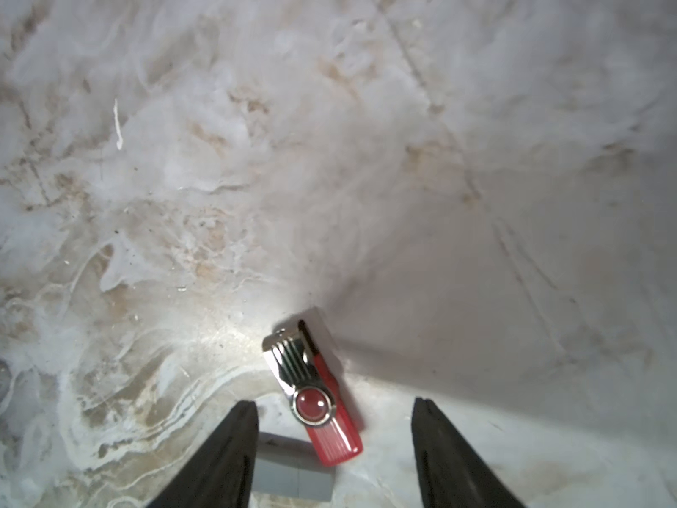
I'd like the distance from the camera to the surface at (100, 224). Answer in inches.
4.9 inches
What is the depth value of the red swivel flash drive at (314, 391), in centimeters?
10.8 centimeters
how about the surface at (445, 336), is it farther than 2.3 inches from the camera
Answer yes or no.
Yes
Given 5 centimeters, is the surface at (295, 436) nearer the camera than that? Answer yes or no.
No
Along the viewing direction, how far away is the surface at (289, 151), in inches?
4.2 inches
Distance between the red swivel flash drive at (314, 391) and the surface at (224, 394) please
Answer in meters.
0.048 meters
